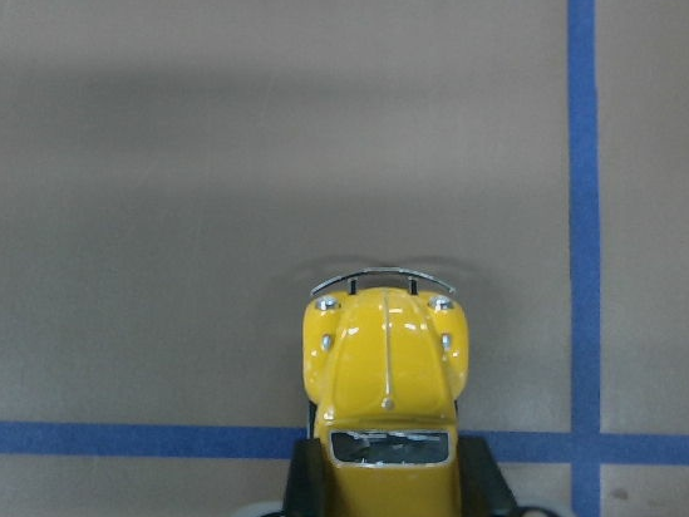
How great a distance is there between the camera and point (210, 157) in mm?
197

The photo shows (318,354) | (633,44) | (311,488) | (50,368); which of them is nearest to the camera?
(311,488)

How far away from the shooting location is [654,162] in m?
0.206

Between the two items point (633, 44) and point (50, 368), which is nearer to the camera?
point (50, 368)

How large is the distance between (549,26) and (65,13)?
0.169m

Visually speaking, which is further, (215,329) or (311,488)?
(215,329)

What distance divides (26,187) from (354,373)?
0.127 m

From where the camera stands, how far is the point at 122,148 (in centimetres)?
19.5

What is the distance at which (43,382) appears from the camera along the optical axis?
0.606ft

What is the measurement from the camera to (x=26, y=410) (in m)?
0.183

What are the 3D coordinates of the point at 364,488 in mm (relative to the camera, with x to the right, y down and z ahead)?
(5, 55, 139)

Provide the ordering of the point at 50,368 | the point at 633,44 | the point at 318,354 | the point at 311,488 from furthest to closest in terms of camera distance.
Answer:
the point at 633,44
the point at 50,368
the point at 318,354
the point at 311,488

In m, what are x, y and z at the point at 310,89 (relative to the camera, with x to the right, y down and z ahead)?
(-0.012, -0.058, 0.202)

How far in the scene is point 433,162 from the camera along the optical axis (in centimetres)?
20.1

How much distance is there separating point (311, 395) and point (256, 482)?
0.046 meters

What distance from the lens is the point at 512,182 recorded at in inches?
7.96

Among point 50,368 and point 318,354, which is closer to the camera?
point 318,354

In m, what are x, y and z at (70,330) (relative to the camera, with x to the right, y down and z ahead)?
(-0.088, 0.023, 0.187)

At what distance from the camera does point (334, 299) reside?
166mm

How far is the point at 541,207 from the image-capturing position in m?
0.202

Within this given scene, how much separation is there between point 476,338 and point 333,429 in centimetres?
7.0

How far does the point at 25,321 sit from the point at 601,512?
19.8cm
